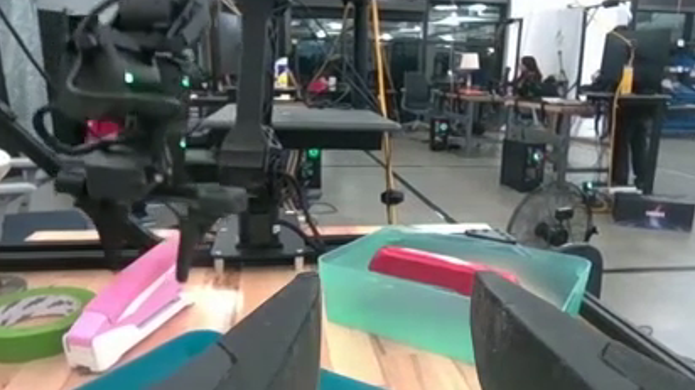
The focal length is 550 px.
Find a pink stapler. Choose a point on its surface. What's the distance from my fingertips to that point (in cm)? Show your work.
Where the fingertips would meet: at (402, 293), depth: about 10.9 cm
Pink stapler: at (142, 299), depth: about 53.1 cm
Forward = object depth - fingertip depth = 53.1 - 10.9 = 42.2 cm
Right of the fingertips: about -21.3 cm
Down from the fingertips: about 7.8 cm
Distance = sqrt(forward^2 + right^2 + down^2) = sqrt(42.2^2 + (-21.3)^2 + 7.8^2) = 47.9 cm
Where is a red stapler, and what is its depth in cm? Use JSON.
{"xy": [446, 272], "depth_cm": 56.4}
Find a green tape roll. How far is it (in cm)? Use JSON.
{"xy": [0, 341], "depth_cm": 48.6}
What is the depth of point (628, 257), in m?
3.29
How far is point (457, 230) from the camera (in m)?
0.90
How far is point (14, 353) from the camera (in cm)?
48.9
